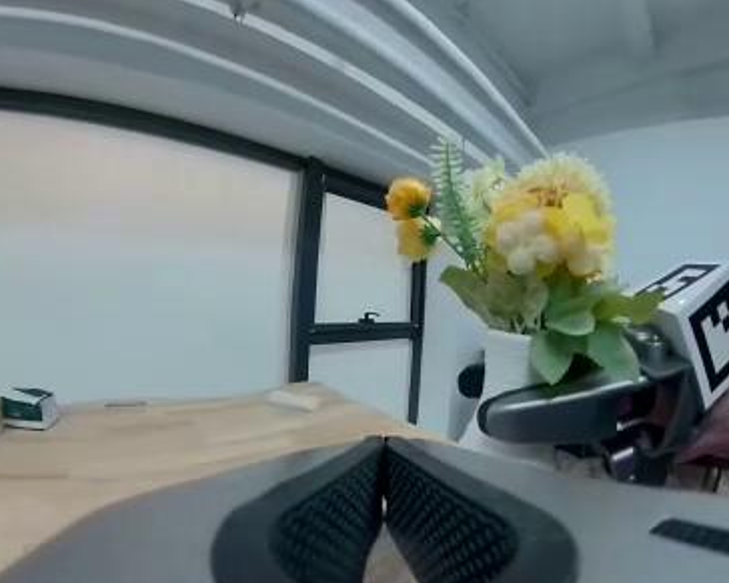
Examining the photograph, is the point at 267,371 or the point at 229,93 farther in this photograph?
the point at 267,371

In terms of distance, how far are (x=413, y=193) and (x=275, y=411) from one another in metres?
0.795

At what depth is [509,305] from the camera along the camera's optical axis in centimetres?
17.6

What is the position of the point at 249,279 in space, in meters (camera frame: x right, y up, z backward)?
(-0.511, 0.053, -1.300)

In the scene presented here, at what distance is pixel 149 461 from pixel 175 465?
57mm

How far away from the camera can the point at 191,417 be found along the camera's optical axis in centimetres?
71.6

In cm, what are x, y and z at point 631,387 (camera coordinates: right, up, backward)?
(14.3, -5.3, -12.5)

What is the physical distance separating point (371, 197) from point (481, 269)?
1527 millimetres

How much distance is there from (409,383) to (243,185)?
155.7cm

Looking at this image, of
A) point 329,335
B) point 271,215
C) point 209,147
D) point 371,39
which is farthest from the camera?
point 329,335

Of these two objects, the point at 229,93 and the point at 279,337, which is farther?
the point at 279,337

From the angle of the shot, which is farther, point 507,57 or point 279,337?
point 507,57

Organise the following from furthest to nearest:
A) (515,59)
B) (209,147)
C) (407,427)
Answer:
1. (515,59)
2. (209,147)
3. (407,427)

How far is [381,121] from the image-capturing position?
1.354m

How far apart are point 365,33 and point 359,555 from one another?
4.093ft

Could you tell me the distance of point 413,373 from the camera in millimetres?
1967

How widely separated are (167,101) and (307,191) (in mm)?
704

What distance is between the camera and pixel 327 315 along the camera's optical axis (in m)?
1.553

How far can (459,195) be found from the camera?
0.681 feet

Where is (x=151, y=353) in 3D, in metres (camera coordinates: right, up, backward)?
(-0.834, -0.243, -1.043)

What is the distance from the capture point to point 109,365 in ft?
3.085

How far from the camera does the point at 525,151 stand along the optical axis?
59.88 inches

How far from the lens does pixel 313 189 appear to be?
1.405 m
